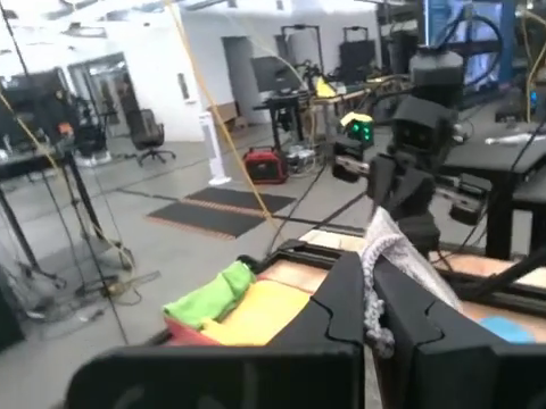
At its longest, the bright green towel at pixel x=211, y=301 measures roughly 166 mm.
